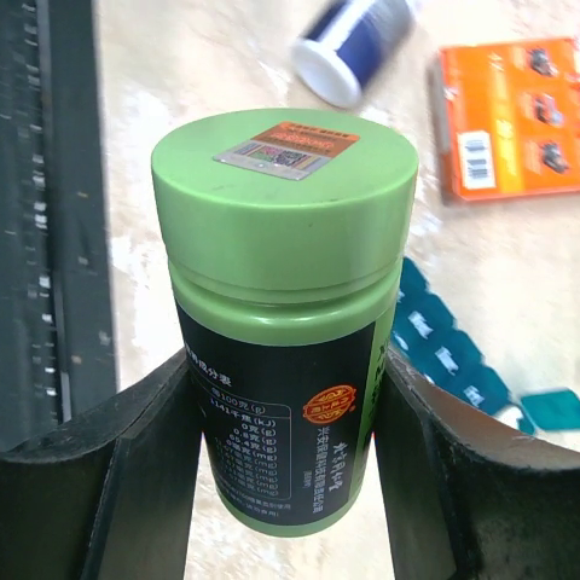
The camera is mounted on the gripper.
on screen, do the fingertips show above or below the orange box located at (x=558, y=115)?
below
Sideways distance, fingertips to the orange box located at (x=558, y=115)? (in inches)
right 6.8
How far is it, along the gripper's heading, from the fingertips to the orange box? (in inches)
8.0
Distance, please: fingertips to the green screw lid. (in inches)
3.3
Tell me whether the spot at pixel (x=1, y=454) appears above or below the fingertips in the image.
below
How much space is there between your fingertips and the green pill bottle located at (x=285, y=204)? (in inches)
3.4
